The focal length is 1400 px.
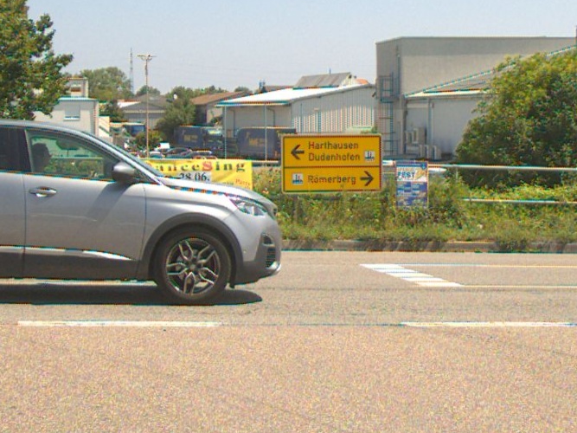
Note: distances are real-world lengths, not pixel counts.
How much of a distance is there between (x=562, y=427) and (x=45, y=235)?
20.8 feet

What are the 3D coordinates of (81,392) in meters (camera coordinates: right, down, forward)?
(-1.22, 0.99, 8.33)

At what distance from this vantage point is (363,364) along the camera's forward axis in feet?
30.9

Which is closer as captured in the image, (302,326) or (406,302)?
(302,326)

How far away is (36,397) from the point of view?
813cm

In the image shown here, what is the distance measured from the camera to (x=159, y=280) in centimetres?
1281

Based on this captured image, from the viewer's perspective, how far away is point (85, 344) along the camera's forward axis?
10.3 m

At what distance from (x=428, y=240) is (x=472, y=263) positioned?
3538 millimetres

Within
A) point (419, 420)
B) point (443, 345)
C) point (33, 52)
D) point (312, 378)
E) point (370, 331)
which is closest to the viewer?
point (419, 420)

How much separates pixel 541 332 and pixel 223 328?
2.58 metres

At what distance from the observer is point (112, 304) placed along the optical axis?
41.7ft

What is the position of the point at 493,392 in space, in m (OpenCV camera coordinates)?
(1.23, 1.01, 8.48)

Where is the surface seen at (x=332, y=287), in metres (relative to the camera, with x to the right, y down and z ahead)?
(0.46, 0.72, 14.82)

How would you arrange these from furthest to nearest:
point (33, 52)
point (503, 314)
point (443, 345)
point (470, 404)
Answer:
1. point (33, 52)
2. point (503, 314)
3. point (443, 345)
4. point (470, 404)

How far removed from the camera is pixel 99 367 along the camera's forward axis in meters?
9.17

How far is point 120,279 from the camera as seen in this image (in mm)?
12596

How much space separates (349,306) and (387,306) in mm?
354

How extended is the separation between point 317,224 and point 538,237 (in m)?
3.62

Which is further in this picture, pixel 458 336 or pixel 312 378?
pixel 458 336

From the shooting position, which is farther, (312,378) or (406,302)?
(406,302)

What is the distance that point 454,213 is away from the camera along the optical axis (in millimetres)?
25231

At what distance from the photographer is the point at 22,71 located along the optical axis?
26.9 metres

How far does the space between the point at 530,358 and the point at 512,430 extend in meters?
2.68
